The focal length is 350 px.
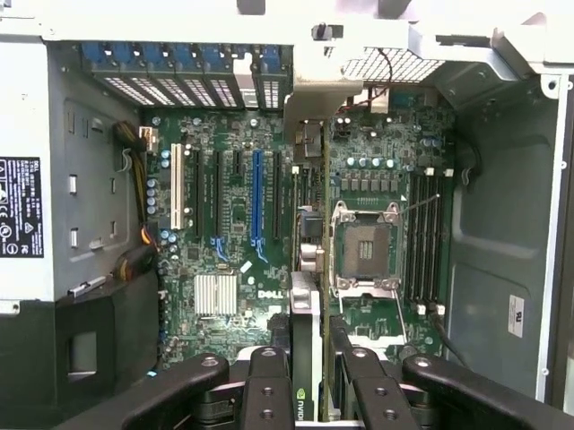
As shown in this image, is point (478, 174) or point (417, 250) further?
point (417, 250)

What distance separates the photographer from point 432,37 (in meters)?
0.231

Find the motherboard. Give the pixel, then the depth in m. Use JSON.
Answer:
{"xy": [223, 261], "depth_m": 0.373}

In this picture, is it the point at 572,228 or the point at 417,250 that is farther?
the point at 417,250

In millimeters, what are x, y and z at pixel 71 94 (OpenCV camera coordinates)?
(-150, -87, 243)

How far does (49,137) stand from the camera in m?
0.222

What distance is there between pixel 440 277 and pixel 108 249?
33.1 centimetres

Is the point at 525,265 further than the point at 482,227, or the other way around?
the point at 482,227

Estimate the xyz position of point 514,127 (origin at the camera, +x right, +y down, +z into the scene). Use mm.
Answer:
(178, -72, 273)

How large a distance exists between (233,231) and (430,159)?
8.68 inches

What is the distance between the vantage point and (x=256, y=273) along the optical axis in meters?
0.375

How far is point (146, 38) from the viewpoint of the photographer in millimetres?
213

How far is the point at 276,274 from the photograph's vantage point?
376 millimetres

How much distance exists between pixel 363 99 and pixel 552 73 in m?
0.152

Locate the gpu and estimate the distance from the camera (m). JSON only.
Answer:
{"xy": [305, 314], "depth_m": 0.129}

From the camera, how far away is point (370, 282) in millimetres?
374

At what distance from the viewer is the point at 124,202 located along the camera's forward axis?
1.096 feet

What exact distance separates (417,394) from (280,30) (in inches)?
8.12

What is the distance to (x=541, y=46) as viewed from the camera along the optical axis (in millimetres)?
221
